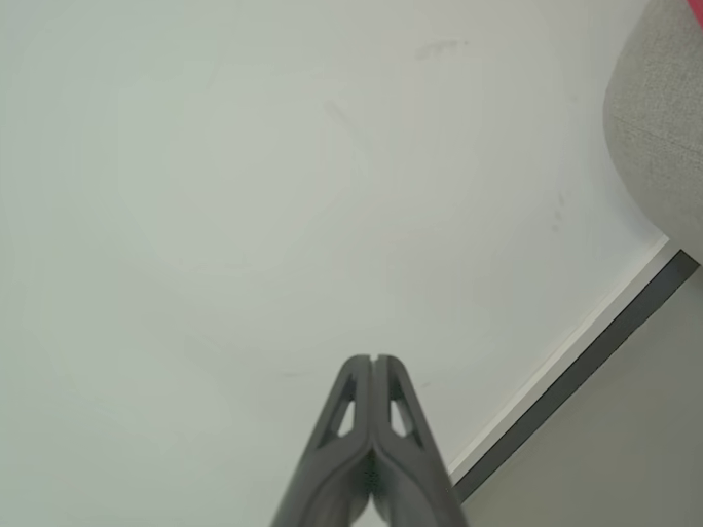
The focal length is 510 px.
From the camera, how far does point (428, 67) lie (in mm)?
479

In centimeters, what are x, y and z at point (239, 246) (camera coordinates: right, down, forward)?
(-11.4, -1.7, 52.7)

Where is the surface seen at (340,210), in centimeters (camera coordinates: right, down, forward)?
(-1.1, -5.4, 52.6)

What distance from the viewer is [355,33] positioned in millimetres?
460

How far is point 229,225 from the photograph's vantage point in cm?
51.8

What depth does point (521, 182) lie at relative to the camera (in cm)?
53.6

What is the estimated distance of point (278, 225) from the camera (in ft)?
1.723

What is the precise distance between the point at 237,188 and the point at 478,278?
280 millimetres

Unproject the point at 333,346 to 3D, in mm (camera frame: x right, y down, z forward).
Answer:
(-22, 98, 592)

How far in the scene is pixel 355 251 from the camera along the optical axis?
54.7 centimetres

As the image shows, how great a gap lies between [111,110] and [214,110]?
0.087 m

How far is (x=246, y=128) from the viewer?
0.483m

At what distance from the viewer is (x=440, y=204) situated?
53.6cm

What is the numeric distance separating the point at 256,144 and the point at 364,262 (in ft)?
0.538

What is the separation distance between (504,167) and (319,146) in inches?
7.57

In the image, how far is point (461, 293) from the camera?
0.582 metres
